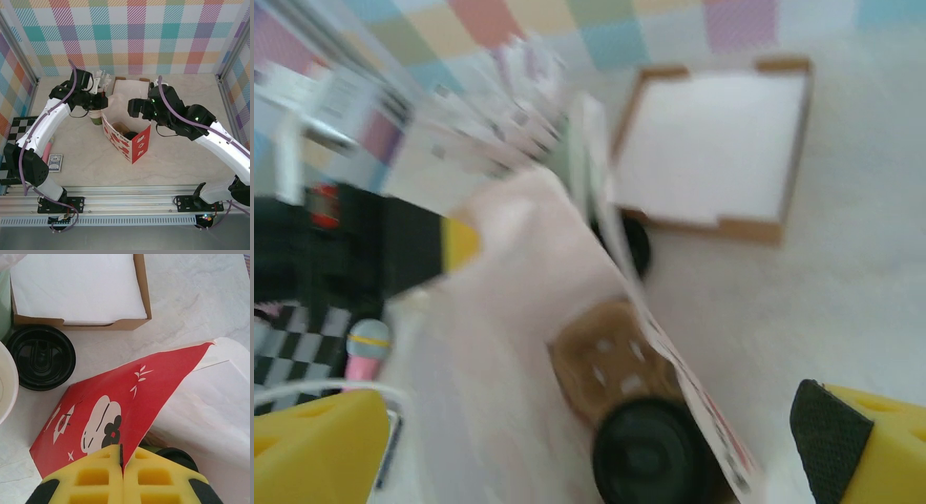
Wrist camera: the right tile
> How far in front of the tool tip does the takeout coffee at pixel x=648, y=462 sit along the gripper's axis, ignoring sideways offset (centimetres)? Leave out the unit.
12.0
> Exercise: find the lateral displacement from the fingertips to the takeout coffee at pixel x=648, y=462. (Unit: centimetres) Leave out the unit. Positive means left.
-4.1
